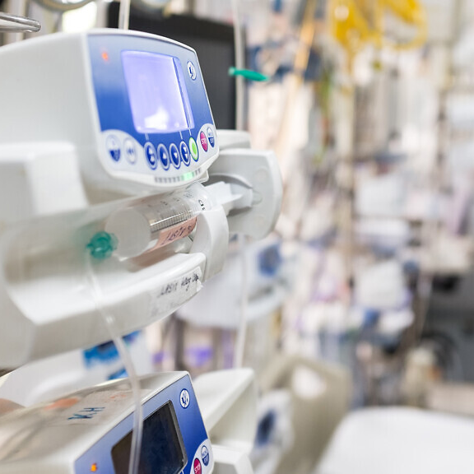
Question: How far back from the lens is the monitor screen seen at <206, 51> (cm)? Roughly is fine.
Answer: I'd say 116 cm.

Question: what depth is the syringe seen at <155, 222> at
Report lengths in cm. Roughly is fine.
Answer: It's about 75 cm away.

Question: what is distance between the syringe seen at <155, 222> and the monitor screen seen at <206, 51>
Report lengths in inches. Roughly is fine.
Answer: Estimated: 18 in.

